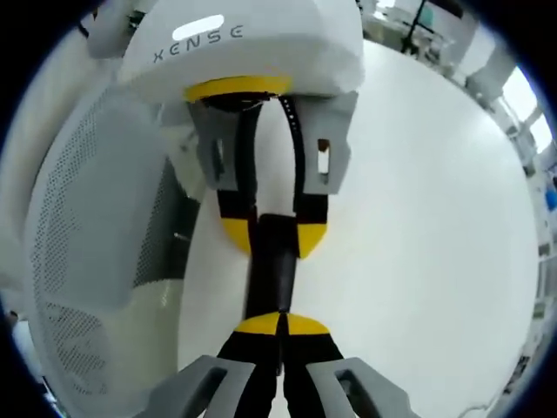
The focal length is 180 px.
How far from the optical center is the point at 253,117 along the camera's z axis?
0.343 ft

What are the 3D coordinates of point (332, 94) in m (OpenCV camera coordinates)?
(0.024, -0.060, 0.068)

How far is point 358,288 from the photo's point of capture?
0.157 m

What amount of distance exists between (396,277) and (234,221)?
0.165m

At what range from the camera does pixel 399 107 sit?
0.705 feet

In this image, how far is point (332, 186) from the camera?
0.109 metres

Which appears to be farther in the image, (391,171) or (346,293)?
(391,171)

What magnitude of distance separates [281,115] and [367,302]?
0.238 m

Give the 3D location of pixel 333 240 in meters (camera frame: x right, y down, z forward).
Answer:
(0.051, 0.017, 0.169)

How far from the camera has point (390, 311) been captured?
0.148m

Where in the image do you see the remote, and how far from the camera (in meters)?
(270, 279), 0.151 meters

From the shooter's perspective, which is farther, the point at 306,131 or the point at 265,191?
the point at 265,191

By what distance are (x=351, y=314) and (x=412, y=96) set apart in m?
0.397

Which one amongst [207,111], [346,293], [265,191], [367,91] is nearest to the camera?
[207,111]

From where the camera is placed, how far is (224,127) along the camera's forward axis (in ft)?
0.303

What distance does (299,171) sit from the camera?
10.8cm

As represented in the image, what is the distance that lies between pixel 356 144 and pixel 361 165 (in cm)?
3.0

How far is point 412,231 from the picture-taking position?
167 mm
